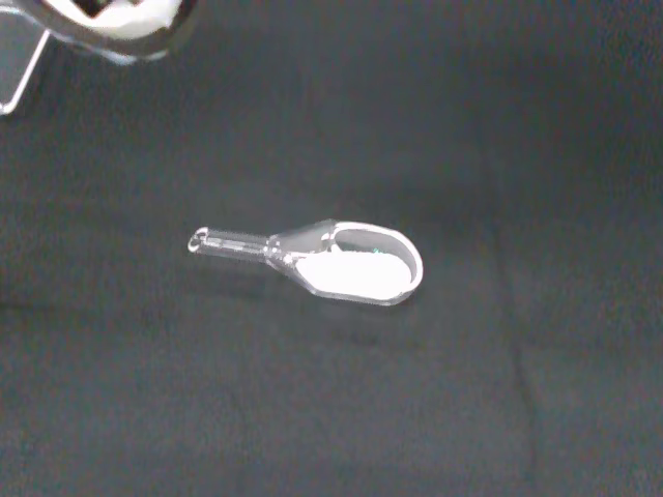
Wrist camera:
Work out how far the spot at (610, 39) is from the camera's viewpoint.
Options: 435 mm | 871 mm
Answer:
435 mm
Quick one: depth of the spot at (453, 443)?
Options: 491 mm | 259 mm
Answer:
259 mm
What is the true 3D distance from the spot at (610, 39) to the spot at (137, 203)?
Options: 629 mm | 177 mm | 93 mm | 333 mm
Answer:
333 mm
